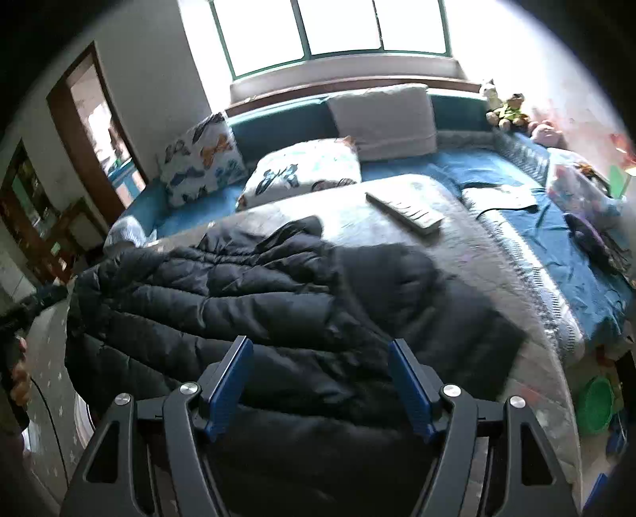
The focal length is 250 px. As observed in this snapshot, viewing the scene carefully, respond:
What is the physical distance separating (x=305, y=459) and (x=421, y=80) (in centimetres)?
211.7

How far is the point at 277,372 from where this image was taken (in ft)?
0.456

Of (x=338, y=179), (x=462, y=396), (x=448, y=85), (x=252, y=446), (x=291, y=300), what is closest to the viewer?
(x=462, y=396)

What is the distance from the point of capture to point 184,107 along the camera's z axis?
1.291 meters

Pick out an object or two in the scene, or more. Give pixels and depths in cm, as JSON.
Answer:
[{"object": "remote control", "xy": [406, 210], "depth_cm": 31.8}]

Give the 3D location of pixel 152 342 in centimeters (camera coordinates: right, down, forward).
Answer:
(-13.7, 5.7, 16.2)

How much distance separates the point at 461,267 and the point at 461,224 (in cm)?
8.1

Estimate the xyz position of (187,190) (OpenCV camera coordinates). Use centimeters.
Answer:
(-91.8, -59.1, 146.8)

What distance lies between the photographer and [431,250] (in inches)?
11.06

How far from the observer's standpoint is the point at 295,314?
0.161m

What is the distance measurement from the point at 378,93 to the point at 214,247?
4.607 ft

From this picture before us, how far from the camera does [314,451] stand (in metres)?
0.110

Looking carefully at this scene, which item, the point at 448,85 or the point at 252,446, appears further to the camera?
the point at 448,85

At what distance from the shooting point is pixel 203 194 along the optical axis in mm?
1466

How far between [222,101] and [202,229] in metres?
1.762

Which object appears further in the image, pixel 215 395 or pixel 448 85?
pixel 448 85

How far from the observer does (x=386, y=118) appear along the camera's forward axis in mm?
1182

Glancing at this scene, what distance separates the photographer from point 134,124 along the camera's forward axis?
1272mm
